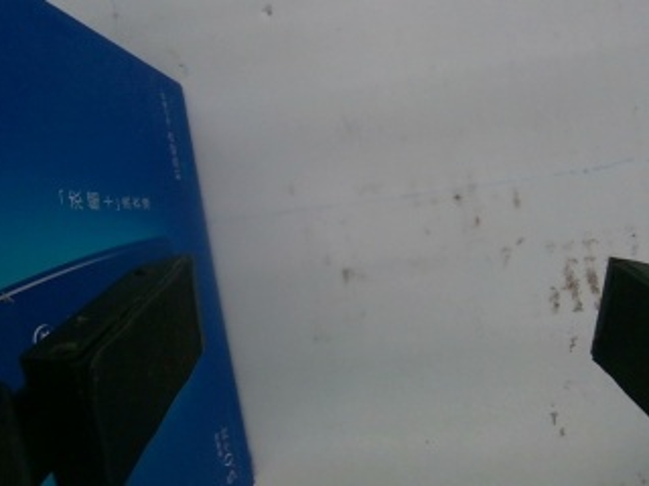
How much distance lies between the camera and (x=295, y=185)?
25.7cm

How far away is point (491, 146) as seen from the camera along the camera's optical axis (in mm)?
236

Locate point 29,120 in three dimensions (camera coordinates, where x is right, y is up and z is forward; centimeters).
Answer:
(-9.4, 3.9, 14.6)

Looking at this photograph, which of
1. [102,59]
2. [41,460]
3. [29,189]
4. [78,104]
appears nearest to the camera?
[41,460]

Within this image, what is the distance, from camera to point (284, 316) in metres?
0.27

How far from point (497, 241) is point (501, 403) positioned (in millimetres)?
94

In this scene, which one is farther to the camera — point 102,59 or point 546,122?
point 546,122

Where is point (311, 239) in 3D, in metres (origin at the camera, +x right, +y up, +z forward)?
(-0.007, 0.002, 0.258)

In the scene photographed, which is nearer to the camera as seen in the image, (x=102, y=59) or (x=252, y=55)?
(x=102, y=59)

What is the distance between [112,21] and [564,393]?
34.2 cm

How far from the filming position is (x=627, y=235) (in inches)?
8.95

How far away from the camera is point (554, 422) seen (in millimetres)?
243

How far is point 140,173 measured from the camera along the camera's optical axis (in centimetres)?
20.7

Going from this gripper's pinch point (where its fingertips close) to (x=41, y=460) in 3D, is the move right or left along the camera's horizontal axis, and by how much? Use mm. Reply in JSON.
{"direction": "left", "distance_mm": 55}

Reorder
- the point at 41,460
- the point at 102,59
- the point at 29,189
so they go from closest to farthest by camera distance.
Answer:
the point at 41,460, the point at 29,189, the point at 102,59

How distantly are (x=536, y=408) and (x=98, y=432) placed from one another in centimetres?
24.6

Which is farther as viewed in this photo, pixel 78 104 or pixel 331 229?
pixel 331 229

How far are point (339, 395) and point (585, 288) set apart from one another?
0.15 meters

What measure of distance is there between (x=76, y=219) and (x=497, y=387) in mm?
225

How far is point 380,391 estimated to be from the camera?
25.9cm

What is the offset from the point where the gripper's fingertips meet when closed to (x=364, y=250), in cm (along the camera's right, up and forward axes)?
(0.7, 0.4, 14.1)

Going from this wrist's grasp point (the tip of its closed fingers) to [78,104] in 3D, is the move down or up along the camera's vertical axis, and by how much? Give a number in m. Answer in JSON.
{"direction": "up", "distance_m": 0.060}

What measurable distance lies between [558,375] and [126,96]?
26.6cm

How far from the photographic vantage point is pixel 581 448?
9.49 inches

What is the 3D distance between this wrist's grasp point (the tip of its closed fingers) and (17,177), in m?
0.12

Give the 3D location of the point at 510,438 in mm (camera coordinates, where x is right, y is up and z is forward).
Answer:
(108, -114, 248)

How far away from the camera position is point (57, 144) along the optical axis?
0.516 ft
